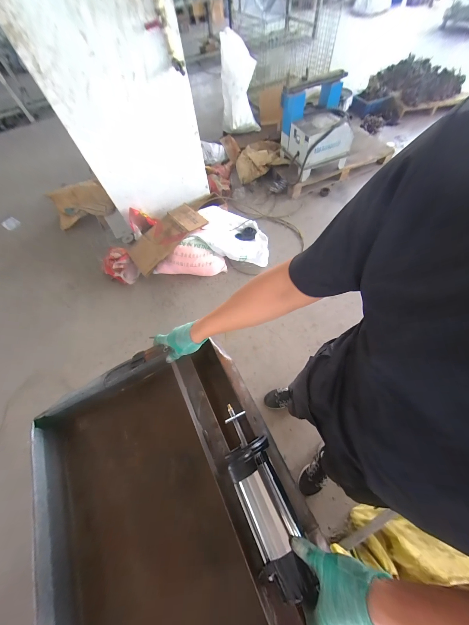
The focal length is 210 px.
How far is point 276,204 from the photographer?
2090 millimetres

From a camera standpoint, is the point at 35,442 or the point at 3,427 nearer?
the point at 35,442

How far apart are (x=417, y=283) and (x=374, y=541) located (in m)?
1.254

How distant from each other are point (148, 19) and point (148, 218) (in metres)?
1.003

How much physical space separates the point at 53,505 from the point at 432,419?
0.819m

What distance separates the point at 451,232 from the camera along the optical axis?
169mm

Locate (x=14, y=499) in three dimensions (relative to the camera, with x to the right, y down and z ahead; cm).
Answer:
(-125.1, 106.4, 121.8)

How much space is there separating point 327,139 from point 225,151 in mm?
1096

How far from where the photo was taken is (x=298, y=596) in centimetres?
35.0

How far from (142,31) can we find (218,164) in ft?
4.444

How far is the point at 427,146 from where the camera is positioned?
17.1 centimetres

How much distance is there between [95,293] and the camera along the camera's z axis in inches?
65.39

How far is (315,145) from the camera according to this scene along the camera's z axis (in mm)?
1763

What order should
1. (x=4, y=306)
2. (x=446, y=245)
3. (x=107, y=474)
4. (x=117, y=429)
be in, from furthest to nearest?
(x=4, y=306)
(x=117, y=429)
(x=107, y=474)
(x=446, y=245)

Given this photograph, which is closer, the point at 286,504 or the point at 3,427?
the point at 286,504

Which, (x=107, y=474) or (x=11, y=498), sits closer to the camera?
(x=107, y=474)

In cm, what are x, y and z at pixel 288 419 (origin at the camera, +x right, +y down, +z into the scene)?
(31.1, 61.5, 122.9)

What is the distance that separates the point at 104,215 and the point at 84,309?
95.2 cm

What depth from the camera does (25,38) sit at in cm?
92.3

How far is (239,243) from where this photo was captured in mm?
1734

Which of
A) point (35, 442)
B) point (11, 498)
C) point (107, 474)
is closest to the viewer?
point (35, 442)

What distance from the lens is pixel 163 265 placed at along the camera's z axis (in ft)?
5.345

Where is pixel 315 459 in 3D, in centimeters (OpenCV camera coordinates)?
(42.1, 76.3, 110.9)
